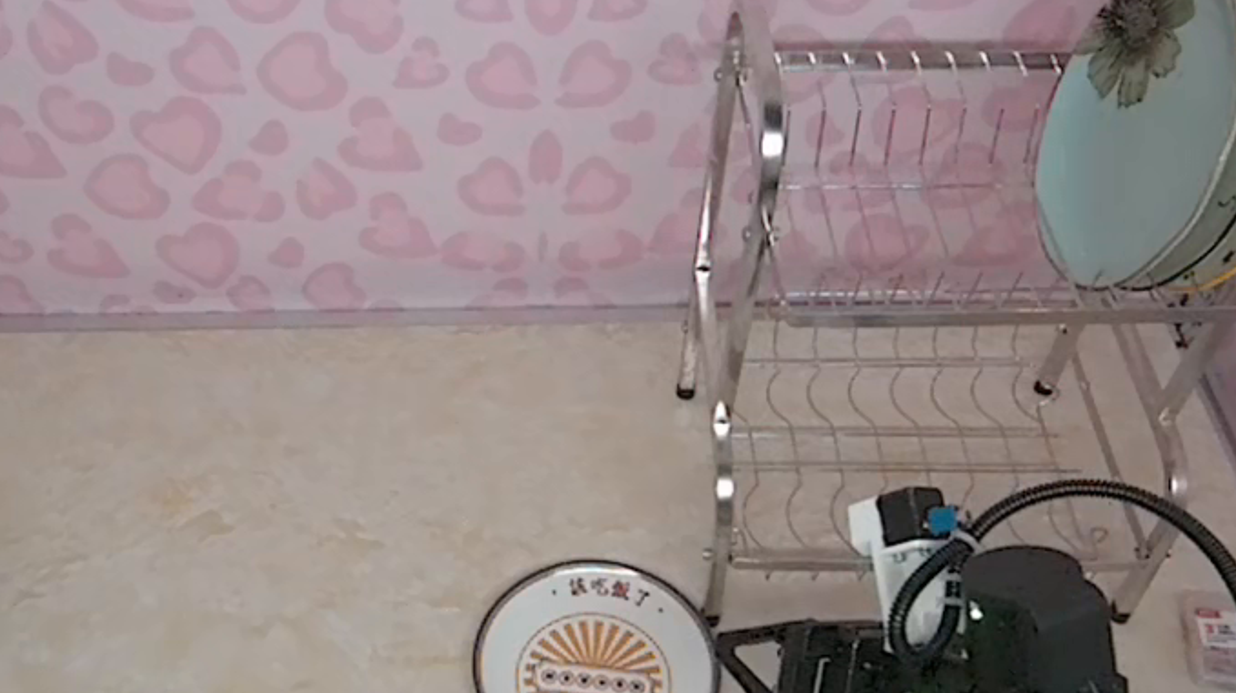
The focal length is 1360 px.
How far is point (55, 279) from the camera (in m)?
1.24
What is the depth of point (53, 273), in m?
1.23
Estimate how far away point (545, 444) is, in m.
1.14
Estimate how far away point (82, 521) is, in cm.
109.6
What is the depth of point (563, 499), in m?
1.10
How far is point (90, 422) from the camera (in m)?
1.18
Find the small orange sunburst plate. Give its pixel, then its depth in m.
(603, 666), 0.998 m
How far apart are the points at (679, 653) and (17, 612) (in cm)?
50.4
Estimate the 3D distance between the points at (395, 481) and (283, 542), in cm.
10.6
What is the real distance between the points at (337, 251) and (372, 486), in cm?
23.2
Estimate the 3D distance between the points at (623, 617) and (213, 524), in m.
0.34
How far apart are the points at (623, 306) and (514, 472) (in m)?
0.22
